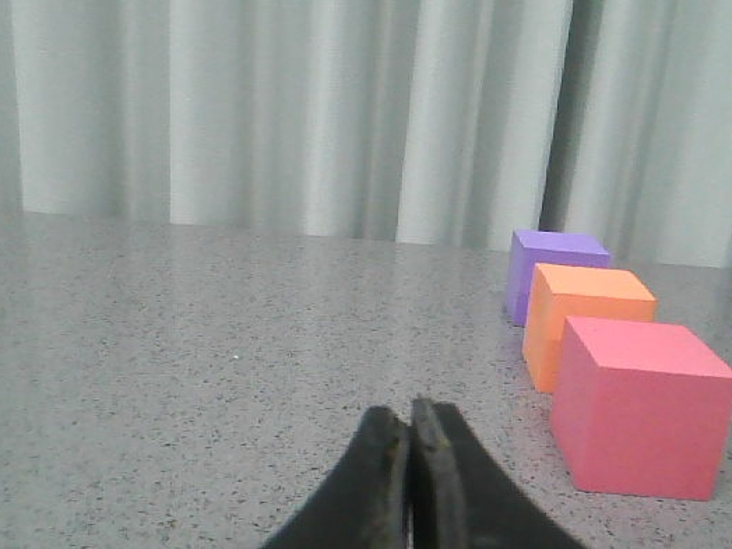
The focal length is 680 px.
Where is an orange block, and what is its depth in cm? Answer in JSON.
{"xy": [566, 291], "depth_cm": 38.2}
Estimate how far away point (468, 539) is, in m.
0.07
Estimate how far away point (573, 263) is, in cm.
48.5
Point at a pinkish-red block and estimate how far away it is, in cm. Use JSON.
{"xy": [644, 398], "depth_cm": 28.9}
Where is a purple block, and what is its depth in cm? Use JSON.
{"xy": [535, 247], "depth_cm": 48.3}
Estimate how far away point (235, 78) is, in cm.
68.5
